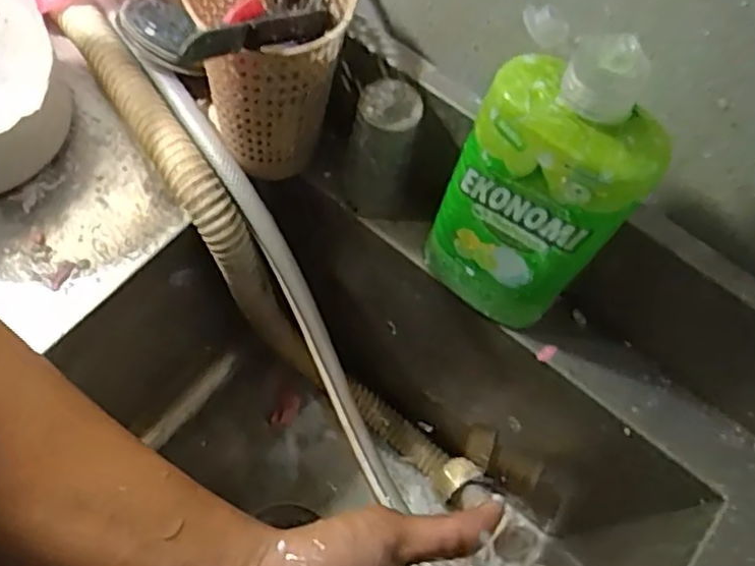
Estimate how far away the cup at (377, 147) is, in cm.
47.6
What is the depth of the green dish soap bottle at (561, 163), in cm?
39.0
